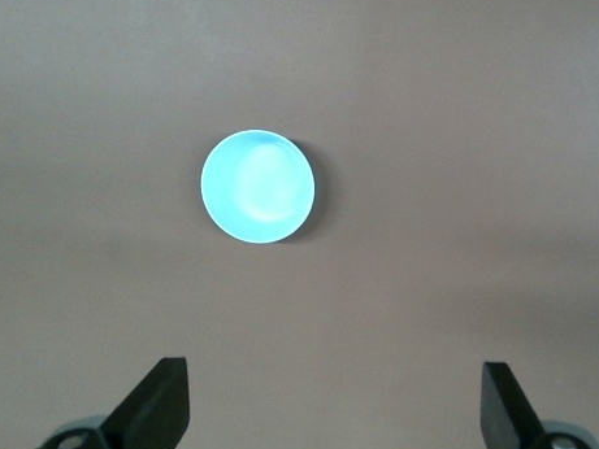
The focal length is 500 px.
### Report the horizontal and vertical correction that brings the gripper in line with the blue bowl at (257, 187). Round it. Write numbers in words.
left by eleven centimetres / up by two centimetres

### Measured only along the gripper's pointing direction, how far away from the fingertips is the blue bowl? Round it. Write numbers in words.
forty centimetres

